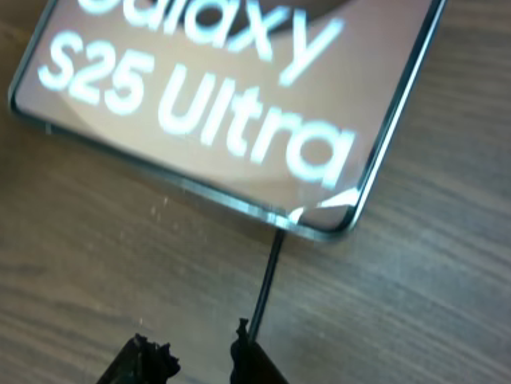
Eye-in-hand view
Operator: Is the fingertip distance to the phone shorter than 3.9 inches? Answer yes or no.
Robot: yes
